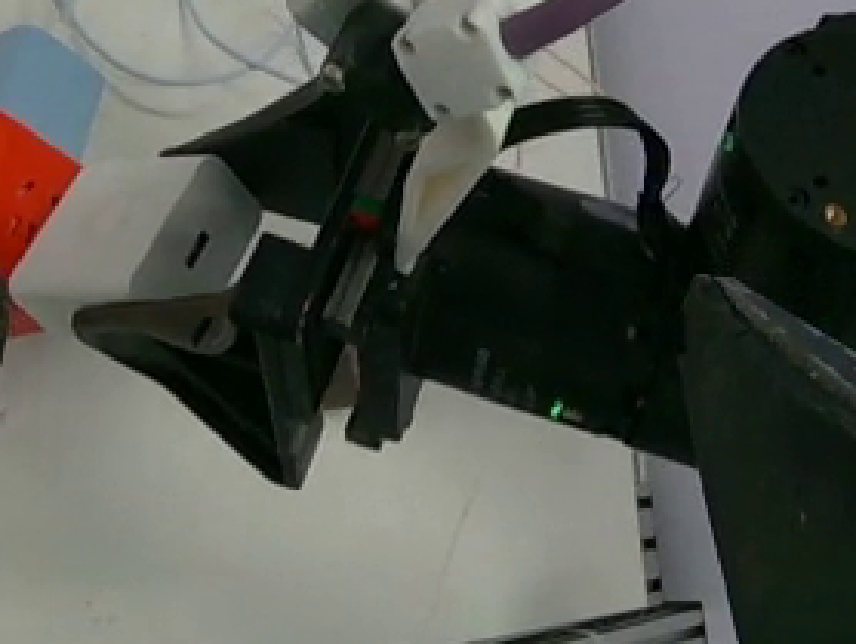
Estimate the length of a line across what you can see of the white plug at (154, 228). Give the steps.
Actual size ≈ 7.0 cm
Edges: (30, 247), (261, 212)
Apparent size = √((261 - 30)² + (247 - 212)²) = 234 px
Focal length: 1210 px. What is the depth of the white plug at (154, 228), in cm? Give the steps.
Depth = focal length · actual size / apparent size = 1210 · 7.0 / 234 = 36.2 cm
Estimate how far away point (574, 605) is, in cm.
75.6
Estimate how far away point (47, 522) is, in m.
0.452
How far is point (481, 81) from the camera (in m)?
0.218
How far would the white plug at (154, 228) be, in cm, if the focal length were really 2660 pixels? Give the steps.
Depth = focal length · actual size / apparent size = 2660 · 7.0 / 234 = 79.6 cm
